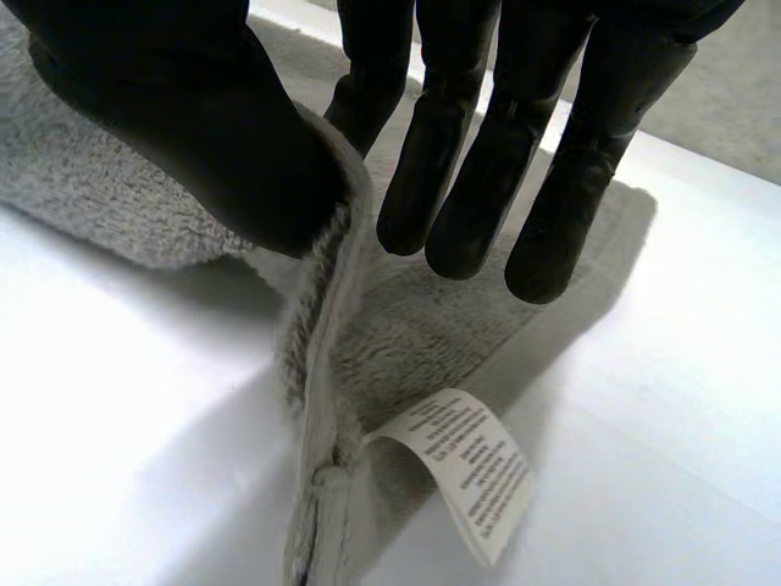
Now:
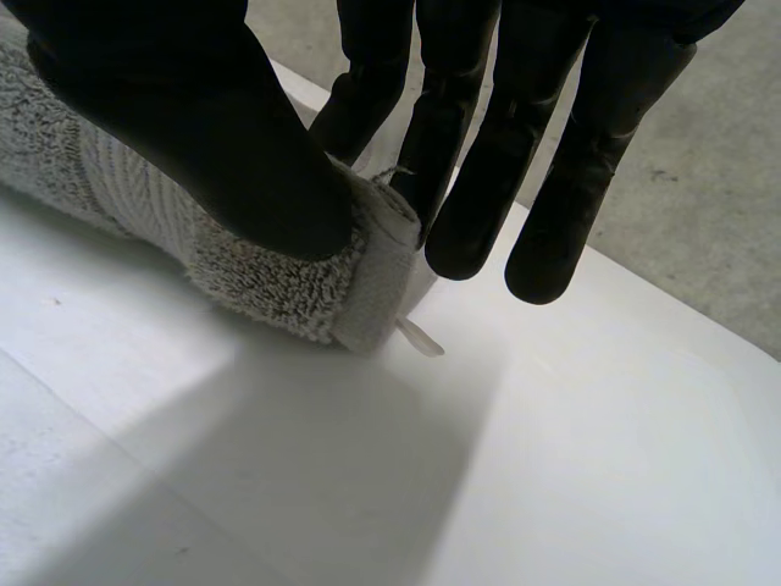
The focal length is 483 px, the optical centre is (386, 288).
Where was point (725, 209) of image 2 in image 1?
out of view
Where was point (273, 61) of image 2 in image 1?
hidden
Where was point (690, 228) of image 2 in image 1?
out of view
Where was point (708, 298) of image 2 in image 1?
out of view
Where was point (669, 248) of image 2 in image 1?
out of view
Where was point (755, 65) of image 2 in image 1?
out of view
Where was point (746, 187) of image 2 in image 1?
out of view
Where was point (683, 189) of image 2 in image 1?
out of view
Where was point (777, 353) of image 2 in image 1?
out of view
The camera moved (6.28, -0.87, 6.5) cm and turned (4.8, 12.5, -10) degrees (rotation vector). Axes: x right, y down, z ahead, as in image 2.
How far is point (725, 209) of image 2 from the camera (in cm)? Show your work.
Match in image 1: out of view, so can't triangulate
Depth ≈ 51.6 cm
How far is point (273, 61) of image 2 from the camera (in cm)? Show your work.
Match in image 1: hidden, so can't triangulate
Depth ≈ 66.0 cm
